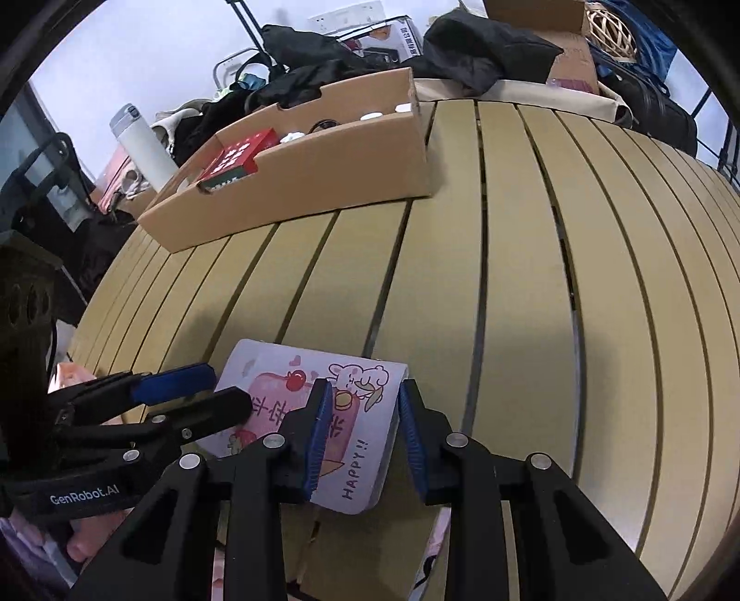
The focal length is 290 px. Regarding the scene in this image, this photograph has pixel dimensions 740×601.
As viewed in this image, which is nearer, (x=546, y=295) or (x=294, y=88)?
(x=546, y=295)

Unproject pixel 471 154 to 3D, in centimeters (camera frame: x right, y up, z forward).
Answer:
(10.2, 15.1, 22.7)

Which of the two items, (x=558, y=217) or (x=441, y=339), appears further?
(x=558, y=217)

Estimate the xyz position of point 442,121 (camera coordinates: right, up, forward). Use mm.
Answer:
(95, 235, 281)

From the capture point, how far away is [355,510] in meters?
0.10

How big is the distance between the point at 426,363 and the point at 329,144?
152 mm

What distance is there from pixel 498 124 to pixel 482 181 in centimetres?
13.3

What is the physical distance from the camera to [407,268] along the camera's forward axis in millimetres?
176

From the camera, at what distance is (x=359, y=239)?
201 mm

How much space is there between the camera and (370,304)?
0.17m

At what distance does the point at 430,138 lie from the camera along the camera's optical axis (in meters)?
0.26

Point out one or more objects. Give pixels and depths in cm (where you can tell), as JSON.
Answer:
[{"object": "white flask", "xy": [144, 148]}, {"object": "carton", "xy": [324, 185], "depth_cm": 19.9}, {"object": "box", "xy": [366, 444], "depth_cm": 11.2}]

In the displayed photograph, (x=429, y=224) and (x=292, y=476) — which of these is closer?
(x=292, y=476)

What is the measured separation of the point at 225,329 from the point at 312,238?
3.81 inches

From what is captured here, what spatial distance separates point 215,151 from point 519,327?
45.7 centimetres

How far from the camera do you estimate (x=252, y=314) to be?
0.19m

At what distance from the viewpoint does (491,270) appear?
15.8 centimetres

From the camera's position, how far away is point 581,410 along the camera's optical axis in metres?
0.10
